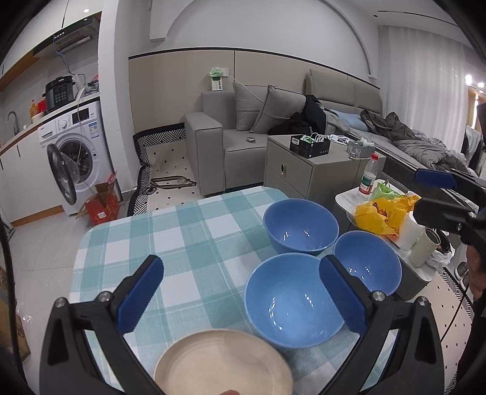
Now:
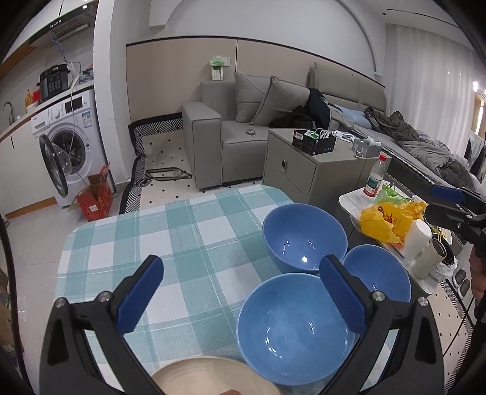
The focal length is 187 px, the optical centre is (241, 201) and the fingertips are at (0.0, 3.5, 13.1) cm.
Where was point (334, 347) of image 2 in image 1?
[331, 319]
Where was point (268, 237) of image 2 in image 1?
[269, 227]
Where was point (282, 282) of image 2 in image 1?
[281, 262]
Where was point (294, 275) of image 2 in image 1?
[291, 254]
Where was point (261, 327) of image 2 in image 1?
[265, 303]
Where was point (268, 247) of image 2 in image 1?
[269, 233]
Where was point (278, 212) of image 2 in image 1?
[277, 206]
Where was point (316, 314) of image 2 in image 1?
[313, 289]
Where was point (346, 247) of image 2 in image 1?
[337, 233]
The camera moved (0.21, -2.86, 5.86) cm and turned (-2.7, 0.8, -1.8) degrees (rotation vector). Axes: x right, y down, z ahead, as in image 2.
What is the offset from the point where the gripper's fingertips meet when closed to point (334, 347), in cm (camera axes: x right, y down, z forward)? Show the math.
Same point in image 1: (331, 319)
Lens distortion: too large to triangulate
Depth by eye: about 18.1 cm
Right of the camera: about 13.4 cm
Down from the camera: about 20.8 cm
Offset = (right, down, depth) - fingertips = (13.4, 20.8, 18.1) - (0.0, 3.5, 13.1) = (13.4, 17.3, 5.0) cm
Would the fingertips close on that exact spot? no
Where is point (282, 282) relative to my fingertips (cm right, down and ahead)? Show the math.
Same point in image 1: (281, 262)
Lens distortion: too large to triangulate
Depth by eye: about 25.5 cm
Right of the camera: about 6.1 cm
Down from the camera: about 12.0 cm
Offset = (right, down, depth) - fingertips = (6.1, 12.0, 25.5) - (0.0, 3.5, 13.1) = (6.1, 8.5, 12.4) cm
Would the fingertips close on that exact spot? no
